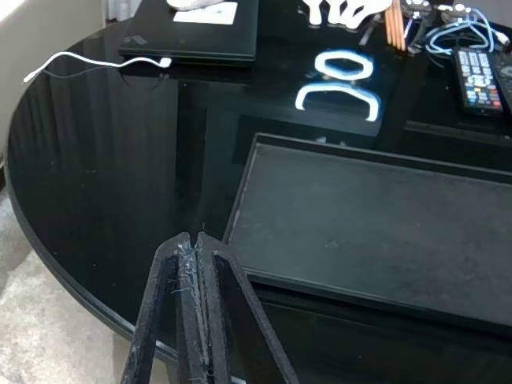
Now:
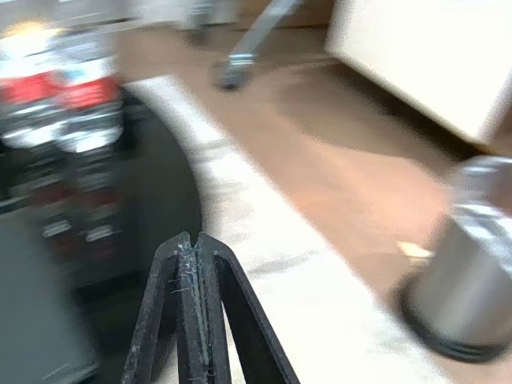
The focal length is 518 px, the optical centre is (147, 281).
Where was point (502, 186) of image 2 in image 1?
out of view
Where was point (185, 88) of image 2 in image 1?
hidden
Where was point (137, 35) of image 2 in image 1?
hidden
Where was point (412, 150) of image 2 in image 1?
out of view
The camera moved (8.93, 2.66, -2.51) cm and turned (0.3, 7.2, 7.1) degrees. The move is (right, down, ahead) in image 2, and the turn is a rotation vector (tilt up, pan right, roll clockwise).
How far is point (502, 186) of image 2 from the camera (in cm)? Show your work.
Match in image 1: out of view, so can't triangulate
Estimated depth: about 87.8 cm
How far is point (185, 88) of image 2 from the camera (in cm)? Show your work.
Match in image 1: hidden, so can't triangulate
Estimated depth: about 169.3 cm
